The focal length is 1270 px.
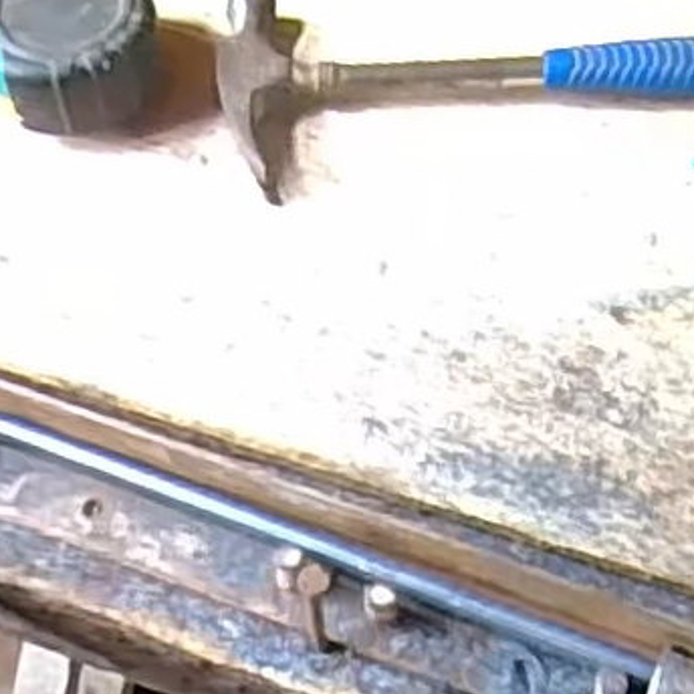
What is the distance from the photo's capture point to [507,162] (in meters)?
0.535

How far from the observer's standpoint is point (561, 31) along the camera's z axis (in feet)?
1.916

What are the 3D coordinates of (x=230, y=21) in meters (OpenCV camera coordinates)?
(-0.051, -0.144, 0.562)

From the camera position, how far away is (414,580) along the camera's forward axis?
17.26 inches

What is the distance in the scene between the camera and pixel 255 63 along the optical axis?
53.2 cm

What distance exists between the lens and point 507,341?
49.0cm

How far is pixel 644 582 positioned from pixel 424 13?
11.26 inches

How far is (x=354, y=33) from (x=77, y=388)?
209mm

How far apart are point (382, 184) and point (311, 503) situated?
0.497ft

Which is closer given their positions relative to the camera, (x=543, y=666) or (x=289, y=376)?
(x=543, y=666)

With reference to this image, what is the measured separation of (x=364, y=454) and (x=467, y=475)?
39mm

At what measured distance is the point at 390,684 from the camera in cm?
44.1

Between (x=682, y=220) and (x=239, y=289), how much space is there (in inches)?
7.23

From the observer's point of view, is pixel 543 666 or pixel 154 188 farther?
pixel 154 188

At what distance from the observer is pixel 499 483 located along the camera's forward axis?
0.463 m

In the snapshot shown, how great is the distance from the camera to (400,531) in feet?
1.452

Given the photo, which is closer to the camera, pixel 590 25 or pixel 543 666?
pixel 543 666

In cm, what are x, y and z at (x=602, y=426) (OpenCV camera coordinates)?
(9.6, 3.0, 47.2)

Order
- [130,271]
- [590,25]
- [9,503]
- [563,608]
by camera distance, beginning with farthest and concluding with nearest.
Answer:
[590,25] > [130,271] > [9,503] > [563,608]

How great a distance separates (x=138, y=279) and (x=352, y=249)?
0.087m

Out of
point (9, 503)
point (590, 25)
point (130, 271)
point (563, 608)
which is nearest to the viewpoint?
point (563, 608)

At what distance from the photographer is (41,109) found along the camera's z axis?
0.518 meters

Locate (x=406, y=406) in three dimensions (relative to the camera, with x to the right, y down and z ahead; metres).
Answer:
(0.023, 0.022, 0.479)
